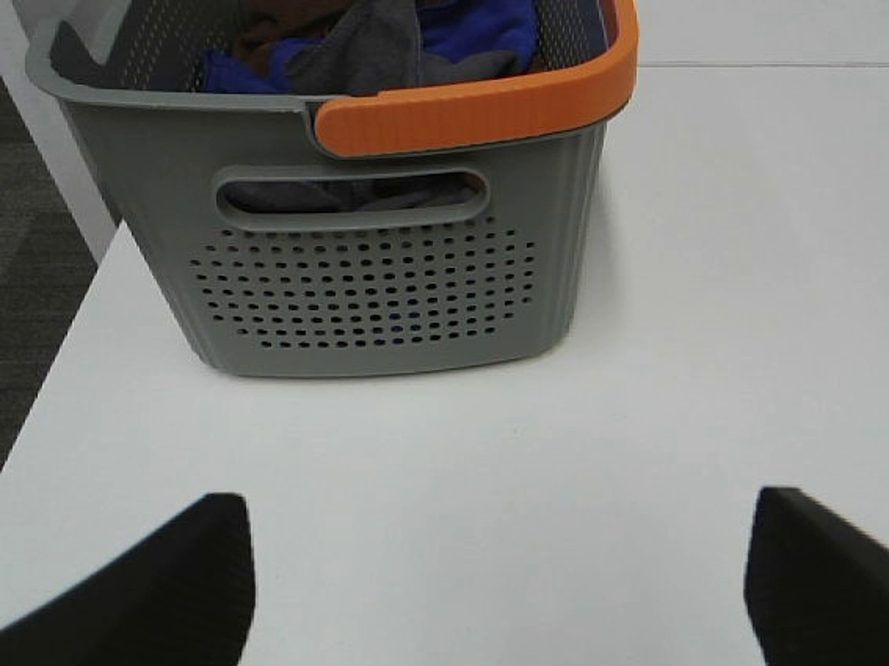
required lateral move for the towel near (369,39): left
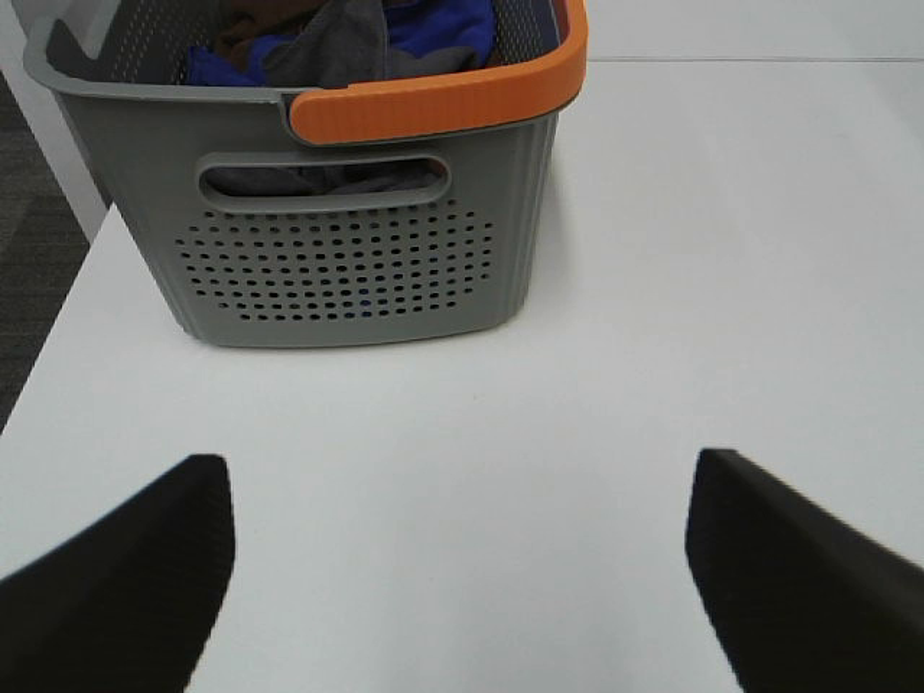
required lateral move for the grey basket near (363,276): left
